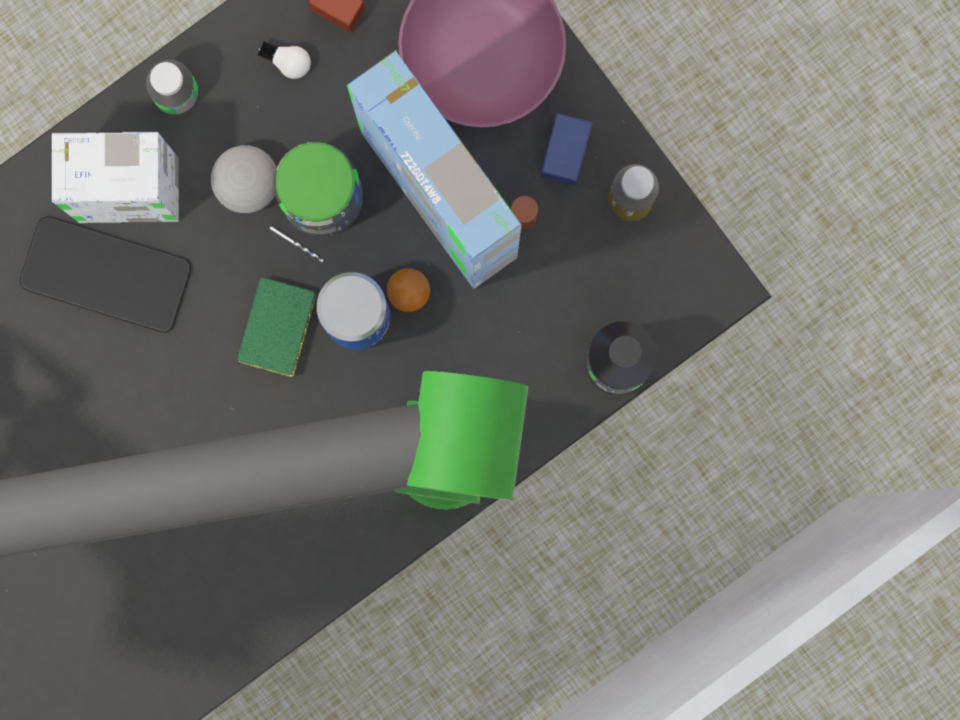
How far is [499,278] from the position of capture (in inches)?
103.73

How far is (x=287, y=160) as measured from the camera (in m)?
2.53

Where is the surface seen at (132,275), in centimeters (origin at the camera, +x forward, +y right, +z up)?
(262.7, -34.6, 8.4)

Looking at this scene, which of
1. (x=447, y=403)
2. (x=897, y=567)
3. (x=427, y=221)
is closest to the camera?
(x=447, y=403)

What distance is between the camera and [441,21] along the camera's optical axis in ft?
8.68

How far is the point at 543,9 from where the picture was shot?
262.9cm

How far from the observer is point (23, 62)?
3.26m

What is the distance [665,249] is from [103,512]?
2.579ft

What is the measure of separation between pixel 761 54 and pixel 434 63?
0.74 m

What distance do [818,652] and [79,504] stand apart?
1379mm

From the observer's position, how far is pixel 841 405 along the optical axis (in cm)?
323.0

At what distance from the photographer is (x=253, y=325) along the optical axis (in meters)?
2.61

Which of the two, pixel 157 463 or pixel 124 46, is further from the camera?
pixel 124 46

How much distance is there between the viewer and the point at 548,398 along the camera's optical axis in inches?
103.41

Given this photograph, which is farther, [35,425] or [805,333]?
[805,333]

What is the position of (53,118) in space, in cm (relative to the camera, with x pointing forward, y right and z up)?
(325.5, -52.6, 29.8)

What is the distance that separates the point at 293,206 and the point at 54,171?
0.23 metres
